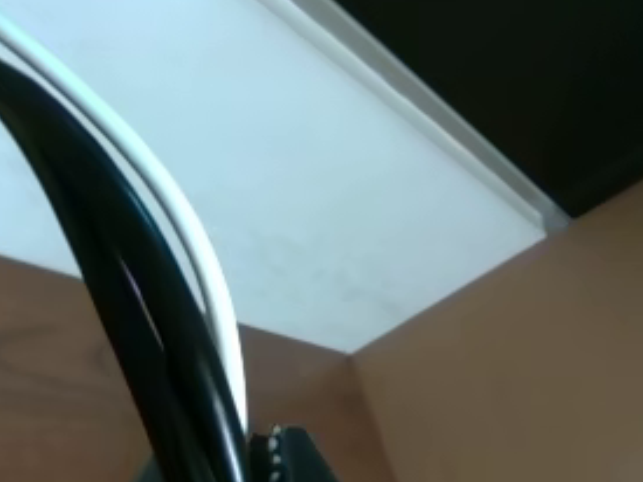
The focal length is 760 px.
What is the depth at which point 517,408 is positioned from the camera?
107.2cm

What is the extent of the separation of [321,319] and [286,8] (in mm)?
584

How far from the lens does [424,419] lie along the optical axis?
3.725ft

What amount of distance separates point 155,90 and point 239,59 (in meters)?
0.071

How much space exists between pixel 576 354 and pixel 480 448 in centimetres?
18.3

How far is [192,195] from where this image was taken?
2.382 ft

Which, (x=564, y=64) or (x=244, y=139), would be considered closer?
(x=244, y=139)

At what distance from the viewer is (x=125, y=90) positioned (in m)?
0.576

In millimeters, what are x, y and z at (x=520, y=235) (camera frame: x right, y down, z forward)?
(265, -10, 1067)

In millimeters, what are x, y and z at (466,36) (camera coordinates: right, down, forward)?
(147, -212, 795)

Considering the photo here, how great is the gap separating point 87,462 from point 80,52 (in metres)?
0.357

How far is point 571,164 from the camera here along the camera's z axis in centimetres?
107.7

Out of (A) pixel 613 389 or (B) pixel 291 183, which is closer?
(B) pixel 291 183

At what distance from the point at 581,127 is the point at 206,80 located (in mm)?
598

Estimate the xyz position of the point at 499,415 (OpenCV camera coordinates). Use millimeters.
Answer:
(238, 236, 1083)

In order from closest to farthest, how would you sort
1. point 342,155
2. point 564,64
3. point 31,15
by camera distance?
1. point 31,15
2. point 342,155
3. point 564,64

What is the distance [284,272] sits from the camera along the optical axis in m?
0.924

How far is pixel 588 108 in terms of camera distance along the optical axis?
99.0 cm

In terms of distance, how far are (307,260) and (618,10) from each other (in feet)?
1.454

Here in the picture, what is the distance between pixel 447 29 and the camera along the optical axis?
2.538 ft

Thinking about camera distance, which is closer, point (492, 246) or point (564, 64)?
point (564, 64)

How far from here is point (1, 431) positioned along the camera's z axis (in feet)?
1.963

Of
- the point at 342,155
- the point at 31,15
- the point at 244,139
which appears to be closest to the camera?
the point at 31,15
